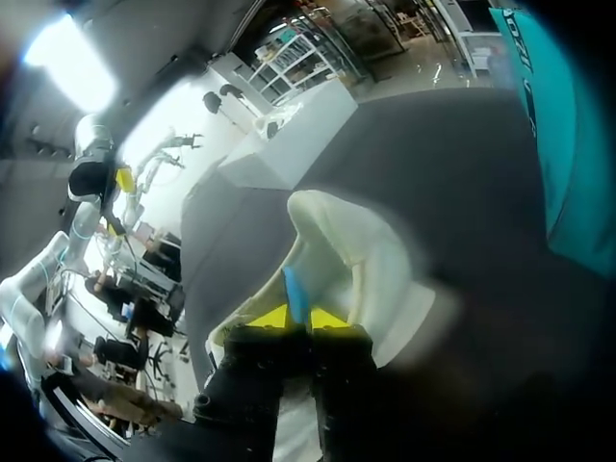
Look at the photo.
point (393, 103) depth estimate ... 1 foot
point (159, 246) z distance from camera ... 11 feet
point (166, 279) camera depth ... 6 feet
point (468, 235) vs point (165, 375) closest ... Point (468, 235)
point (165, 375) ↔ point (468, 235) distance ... 11 feet
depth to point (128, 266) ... 5 feet
